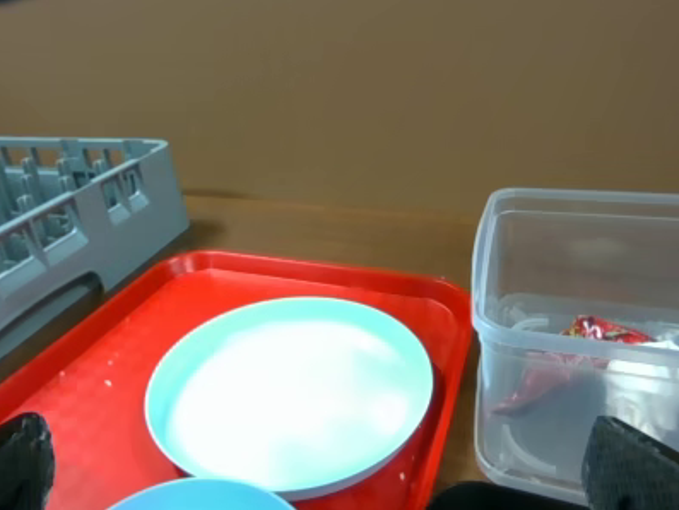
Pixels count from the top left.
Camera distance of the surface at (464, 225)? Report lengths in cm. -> 59.6 cm.
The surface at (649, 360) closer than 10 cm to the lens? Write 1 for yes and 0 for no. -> 0
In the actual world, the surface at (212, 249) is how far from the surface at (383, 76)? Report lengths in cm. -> 25.7 cm.
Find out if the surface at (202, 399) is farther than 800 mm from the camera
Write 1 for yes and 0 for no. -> 0
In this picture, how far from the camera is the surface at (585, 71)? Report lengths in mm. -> 522 mm.
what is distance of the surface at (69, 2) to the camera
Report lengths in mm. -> 660 mm.
